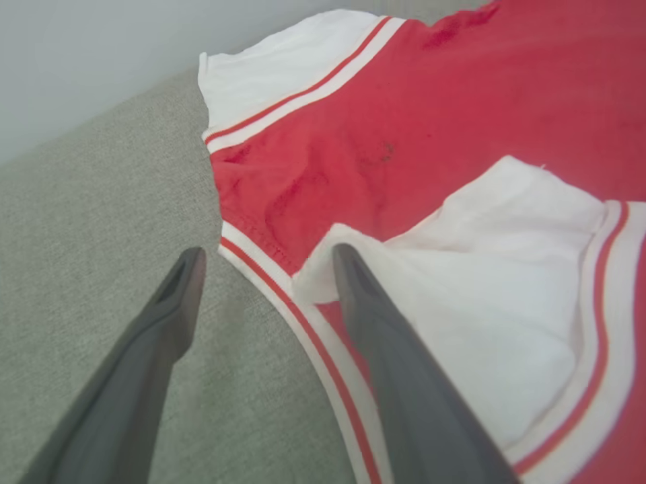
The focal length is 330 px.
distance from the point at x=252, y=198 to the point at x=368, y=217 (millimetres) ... 60
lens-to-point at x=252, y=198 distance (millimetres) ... 168
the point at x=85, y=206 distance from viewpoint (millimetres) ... 198
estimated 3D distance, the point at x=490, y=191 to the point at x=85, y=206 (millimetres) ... 239
